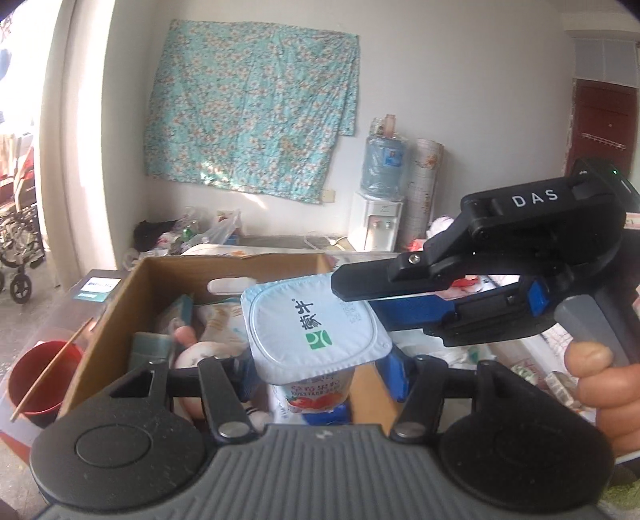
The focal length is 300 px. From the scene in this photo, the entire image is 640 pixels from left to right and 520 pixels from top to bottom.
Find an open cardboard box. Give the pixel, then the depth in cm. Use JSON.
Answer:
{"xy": [120, 304], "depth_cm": 31.6}

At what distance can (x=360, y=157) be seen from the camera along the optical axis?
1967mm

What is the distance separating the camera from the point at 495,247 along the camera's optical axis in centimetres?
10.8

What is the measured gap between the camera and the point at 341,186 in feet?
6.714

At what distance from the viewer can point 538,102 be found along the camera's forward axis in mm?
1863

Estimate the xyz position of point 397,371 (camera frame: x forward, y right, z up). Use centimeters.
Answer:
(10.5, 2.8, -3.7)

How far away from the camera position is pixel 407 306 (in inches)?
6.36

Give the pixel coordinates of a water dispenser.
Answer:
(376, 224)

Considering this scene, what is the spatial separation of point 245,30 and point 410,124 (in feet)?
4.329

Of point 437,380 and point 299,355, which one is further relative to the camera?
point 299,355

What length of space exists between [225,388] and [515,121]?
9.323 feet

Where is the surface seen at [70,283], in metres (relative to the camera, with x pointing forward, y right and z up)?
(1.249, -1.428, -0.065)

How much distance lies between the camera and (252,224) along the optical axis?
2062mm

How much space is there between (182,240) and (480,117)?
7.719 feet

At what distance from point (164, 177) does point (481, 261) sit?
6.790 feet

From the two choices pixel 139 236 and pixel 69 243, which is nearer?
pixel 69 243

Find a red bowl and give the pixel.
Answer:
(44, 376)

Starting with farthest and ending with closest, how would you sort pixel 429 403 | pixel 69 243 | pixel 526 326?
pixel 69 243 → pixel 526 326 → pixel 429 403

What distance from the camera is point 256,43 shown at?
4.832 ft

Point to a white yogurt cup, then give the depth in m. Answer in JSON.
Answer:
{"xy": [312, 320], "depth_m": 0.133}

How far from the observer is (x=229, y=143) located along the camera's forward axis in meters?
1.757
